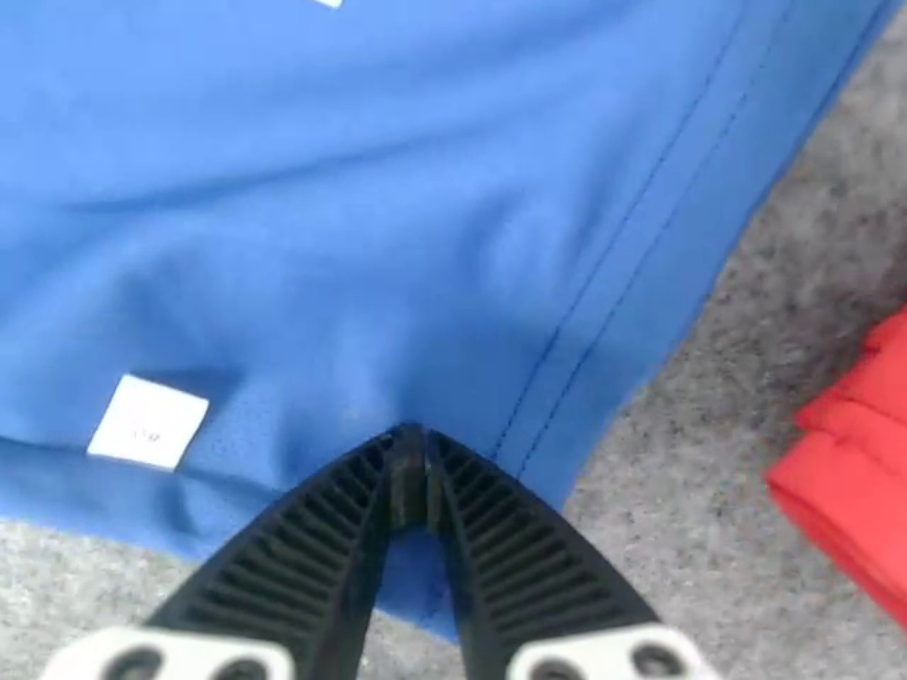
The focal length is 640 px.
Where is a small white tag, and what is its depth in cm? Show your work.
Pixel: (146, 421)
Edge pixels: (105, 412), (190, 440)
Span in the image = sqrt((190 - 105)**2 + (440 - 412)**2) = 89 px
Actual span ~ 1.6 cm
Depth = focal length * actual span / span in the image = 640 * 1.6 / 89 = 11.5 cm
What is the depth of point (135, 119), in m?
0.11
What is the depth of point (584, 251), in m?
0.11
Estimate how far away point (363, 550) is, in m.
0.10
